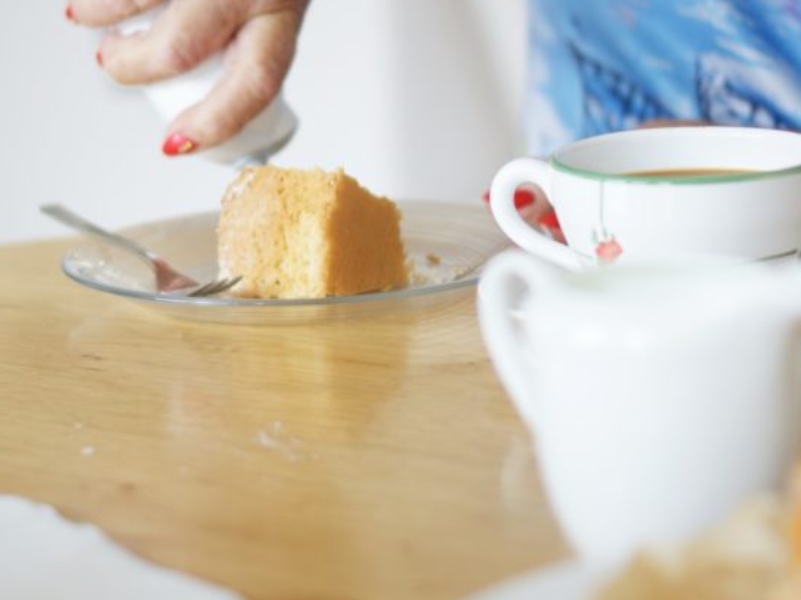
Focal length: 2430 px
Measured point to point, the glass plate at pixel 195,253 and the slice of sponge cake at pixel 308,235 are 9.5 cm apart.
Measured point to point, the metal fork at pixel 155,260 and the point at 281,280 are 6.2 cm apart.
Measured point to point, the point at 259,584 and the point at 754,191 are 23.2 cm apart.
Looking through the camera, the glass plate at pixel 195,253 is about 103.2 cm away.
